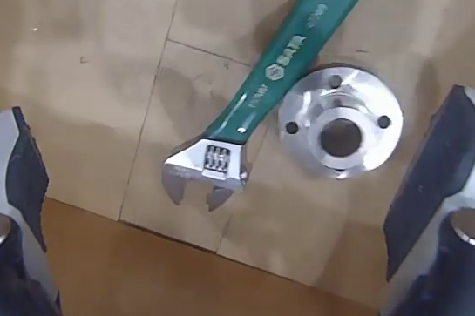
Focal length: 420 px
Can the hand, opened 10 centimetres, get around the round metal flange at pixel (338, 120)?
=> Yep.
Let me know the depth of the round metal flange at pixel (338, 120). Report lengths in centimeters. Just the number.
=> 18.8
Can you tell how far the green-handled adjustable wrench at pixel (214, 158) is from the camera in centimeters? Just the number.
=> 20.9
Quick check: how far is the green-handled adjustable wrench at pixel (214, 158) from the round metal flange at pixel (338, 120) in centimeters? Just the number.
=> 6.4
